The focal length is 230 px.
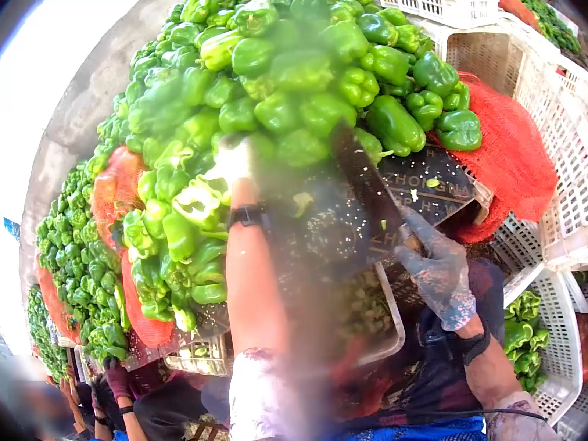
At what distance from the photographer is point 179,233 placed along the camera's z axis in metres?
0.418

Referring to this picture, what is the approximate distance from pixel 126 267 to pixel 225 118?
1.785 feet

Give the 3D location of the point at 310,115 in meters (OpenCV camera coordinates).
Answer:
(0.029, -0.195, 0.386)

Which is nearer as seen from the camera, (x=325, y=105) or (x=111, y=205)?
(x=325, y=105)

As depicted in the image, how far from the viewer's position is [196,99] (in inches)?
17.04

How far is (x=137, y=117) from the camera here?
0.516m

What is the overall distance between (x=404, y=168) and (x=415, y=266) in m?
0.254

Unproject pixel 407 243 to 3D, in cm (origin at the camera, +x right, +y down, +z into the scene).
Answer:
(13.6, 2.7, 24.8)

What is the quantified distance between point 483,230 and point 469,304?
1.061ft

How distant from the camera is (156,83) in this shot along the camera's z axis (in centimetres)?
43.0

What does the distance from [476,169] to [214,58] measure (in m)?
0.601

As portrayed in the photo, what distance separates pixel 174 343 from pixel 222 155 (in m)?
0.516

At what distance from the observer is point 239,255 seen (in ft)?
0.900

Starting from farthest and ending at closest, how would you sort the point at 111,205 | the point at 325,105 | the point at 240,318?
the point at 111,205, the point at 325,105, the point at 240,318

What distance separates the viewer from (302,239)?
1.425 ft

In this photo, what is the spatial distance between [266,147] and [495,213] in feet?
1.793

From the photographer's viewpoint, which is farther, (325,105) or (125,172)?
(125,172)

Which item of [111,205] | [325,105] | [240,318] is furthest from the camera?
[111,205]

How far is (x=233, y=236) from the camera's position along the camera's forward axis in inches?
11.63

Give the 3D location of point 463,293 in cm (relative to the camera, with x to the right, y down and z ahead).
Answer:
(19.1, 8.2, 19.2)

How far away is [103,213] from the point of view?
55.4 cm

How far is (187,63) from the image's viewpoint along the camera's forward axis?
453 millimetres

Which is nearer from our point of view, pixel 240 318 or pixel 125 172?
pixel 240 318
